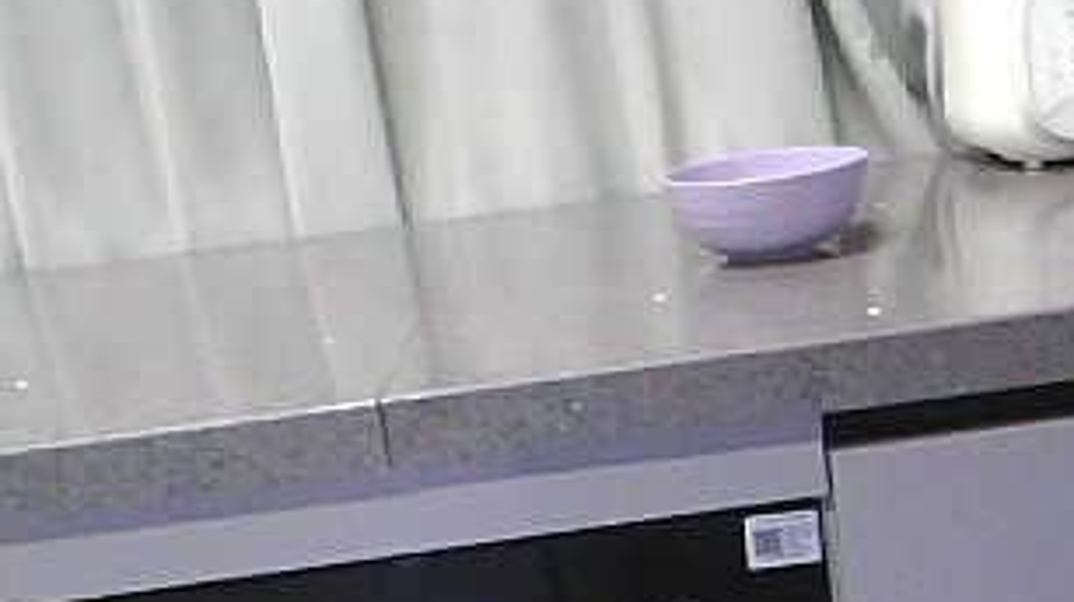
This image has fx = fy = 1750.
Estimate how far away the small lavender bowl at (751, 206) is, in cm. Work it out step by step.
Actual size ≈ 11.4 cm
Edges: (676, 215), (857, 195)
Size in the image = sqrt((857 - 676)^2 + (215 - 195)^2) = 182 px
Depth = focal length * actual size / size in the image = 1750 * 11.4 / 182 = 109.6 cm
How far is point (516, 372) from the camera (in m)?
0.92
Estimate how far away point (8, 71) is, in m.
1.45
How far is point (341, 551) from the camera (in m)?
0.93
